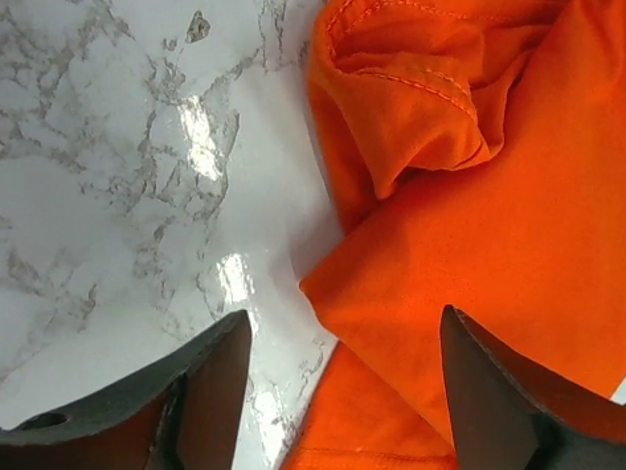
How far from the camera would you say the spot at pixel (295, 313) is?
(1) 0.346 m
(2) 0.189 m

(2)

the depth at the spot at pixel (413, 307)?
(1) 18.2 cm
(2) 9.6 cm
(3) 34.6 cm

(1)

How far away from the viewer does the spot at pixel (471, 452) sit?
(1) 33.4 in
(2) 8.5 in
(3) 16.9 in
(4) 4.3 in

(4)

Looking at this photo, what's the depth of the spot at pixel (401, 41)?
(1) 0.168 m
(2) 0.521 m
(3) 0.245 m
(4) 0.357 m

(1)

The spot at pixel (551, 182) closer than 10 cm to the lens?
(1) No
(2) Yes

(1)

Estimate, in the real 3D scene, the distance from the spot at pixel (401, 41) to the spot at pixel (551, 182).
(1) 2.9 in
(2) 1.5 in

(1)

